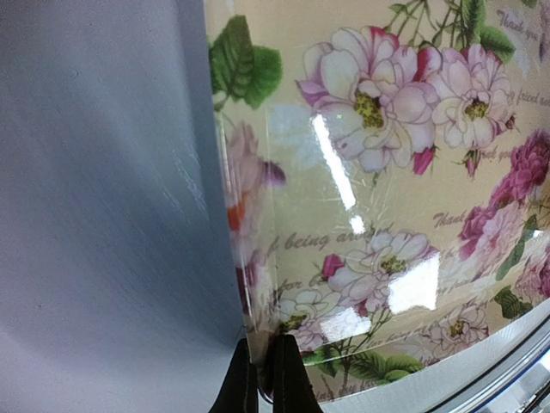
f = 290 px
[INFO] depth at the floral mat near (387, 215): 81 mm.
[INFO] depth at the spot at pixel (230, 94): 60 mm.
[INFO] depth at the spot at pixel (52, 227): 67 mm.
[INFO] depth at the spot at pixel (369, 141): 71 mm.
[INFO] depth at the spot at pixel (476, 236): 92 mm.
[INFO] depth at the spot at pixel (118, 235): 72 mm.
